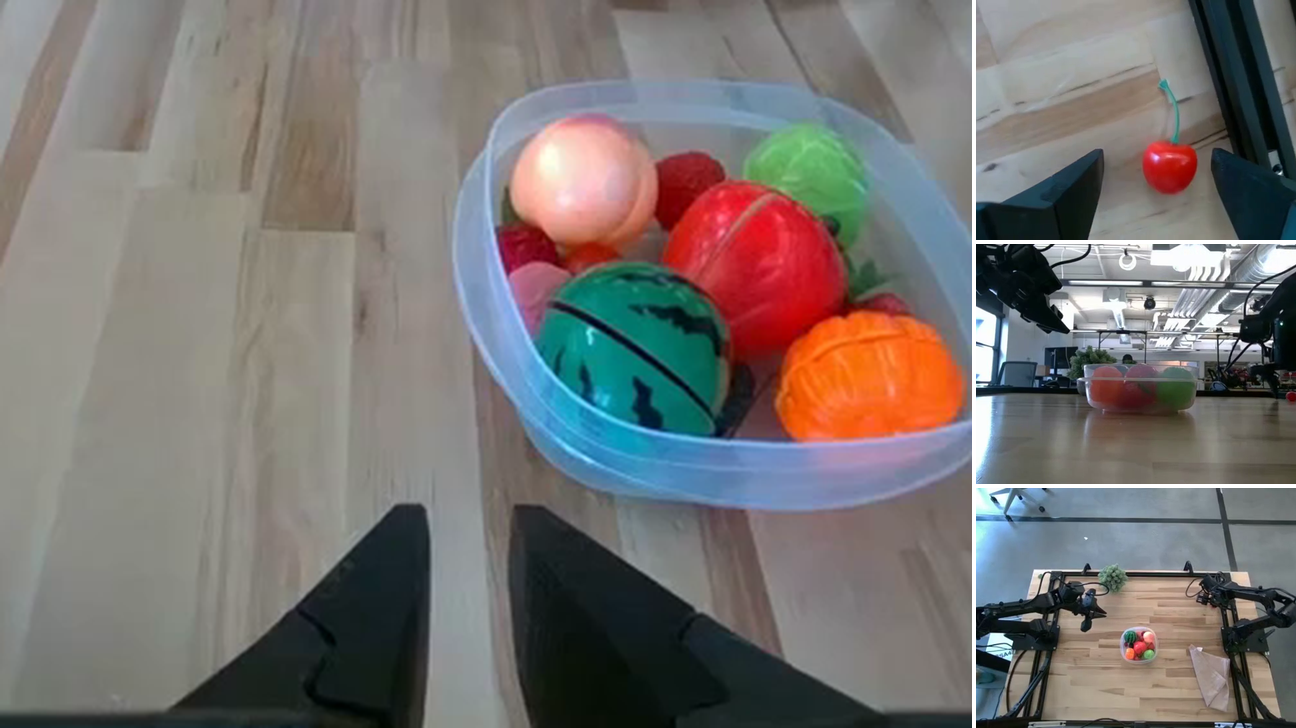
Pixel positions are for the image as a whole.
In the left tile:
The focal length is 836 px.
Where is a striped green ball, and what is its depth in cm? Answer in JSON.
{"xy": [633, 356], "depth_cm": 24.0}
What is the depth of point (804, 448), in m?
0.24
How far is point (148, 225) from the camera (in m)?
0.33
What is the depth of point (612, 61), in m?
0.41
